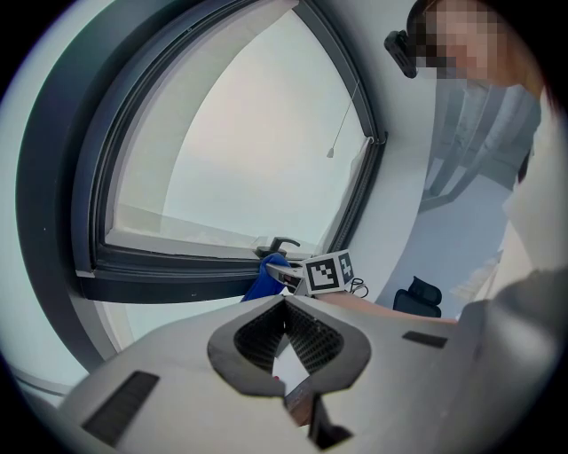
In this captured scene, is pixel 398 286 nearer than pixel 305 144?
No

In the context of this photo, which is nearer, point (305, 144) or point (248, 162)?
point (248, 162)

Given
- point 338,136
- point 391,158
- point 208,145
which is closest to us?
point 208,145

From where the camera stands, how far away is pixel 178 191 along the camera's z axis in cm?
20.5

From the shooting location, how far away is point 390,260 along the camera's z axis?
51.4cm

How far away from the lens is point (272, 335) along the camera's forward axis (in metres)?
0.084

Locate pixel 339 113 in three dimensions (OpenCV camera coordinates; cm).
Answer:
(21.6, -43.7, 39.6)

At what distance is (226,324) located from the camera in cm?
6.4

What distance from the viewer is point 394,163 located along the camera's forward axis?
56.2 cm

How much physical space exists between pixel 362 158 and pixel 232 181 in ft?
2.285

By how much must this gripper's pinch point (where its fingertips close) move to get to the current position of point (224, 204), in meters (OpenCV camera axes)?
(-0.135, -0.106, 0.167)

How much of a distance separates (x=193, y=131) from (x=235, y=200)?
16.4cm

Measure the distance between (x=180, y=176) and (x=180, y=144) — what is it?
56 millimetres

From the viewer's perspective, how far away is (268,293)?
325 millimetres

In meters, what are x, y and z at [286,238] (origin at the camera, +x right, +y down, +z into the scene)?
(0.011, 0.033, 0.418)

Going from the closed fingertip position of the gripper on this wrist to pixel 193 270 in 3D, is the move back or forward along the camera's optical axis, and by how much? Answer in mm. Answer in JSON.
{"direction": "forward", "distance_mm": 103}

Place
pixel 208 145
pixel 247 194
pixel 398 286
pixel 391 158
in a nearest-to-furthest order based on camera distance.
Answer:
pixel 208 145 < pixel 247 194 < pixel 391 158 < pixel 398 286

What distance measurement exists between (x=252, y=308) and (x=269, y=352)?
0.040m

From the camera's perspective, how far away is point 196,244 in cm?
25.8

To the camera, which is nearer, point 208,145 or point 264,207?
point 208,145

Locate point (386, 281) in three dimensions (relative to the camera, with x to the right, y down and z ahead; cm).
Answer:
(47.7, 24.4, 50.5)

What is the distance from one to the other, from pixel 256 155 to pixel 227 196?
11.4 cm

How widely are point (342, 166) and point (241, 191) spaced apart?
0.469m

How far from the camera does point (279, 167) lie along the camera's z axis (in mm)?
331

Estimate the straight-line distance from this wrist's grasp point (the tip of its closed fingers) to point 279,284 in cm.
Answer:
23.5

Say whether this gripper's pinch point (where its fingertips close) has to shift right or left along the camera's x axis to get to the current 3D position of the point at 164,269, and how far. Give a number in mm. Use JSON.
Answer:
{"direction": "left", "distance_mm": 202}

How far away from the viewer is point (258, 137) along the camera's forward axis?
0.264m
